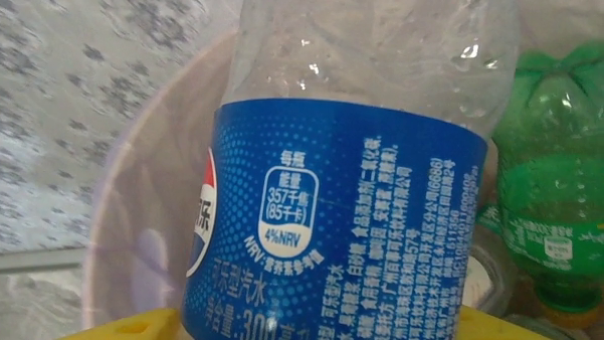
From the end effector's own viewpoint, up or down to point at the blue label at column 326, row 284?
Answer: up
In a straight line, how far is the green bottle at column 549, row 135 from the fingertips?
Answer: 5.8 inches
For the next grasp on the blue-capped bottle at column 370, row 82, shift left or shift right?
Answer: right
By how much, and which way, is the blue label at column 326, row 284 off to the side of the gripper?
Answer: 0.2 inches right
